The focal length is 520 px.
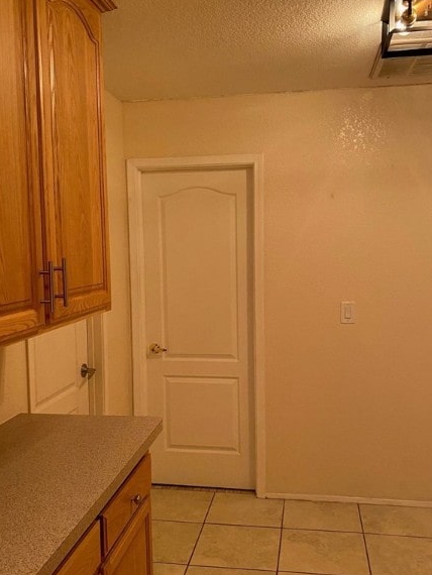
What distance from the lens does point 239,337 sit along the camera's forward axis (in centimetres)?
339

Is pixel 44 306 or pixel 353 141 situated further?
pixel 353 141

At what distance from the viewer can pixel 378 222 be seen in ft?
10.3

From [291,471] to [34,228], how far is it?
8.15 ft

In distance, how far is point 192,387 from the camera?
3.46m

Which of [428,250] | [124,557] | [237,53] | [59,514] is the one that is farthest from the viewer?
[428,250]

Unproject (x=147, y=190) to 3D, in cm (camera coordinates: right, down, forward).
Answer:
(-44, -63, 340)

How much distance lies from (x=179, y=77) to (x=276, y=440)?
7.34ft

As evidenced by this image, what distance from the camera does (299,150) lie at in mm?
3170

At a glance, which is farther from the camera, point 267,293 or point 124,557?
point 267,293

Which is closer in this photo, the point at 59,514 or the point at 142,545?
the point at 59,514

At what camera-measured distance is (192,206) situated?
3.37m

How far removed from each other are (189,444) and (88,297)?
1993 millimetres

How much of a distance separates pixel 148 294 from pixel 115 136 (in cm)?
101

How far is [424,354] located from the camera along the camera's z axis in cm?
315

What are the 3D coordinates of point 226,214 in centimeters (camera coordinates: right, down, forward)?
(7, -46, 334)

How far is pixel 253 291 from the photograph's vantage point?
10.8 ft

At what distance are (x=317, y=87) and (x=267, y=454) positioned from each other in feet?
7.41

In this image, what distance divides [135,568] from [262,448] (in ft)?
5.52

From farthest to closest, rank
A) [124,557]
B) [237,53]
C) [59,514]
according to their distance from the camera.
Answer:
[237,53] > [124,557] > [59,514]

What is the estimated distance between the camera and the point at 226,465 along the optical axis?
136 inches

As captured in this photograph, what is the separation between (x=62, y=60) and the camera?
1.63 metres

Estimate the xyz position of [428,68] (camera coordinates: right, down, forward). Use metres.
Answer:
(1.08, -1.12, 2.72)
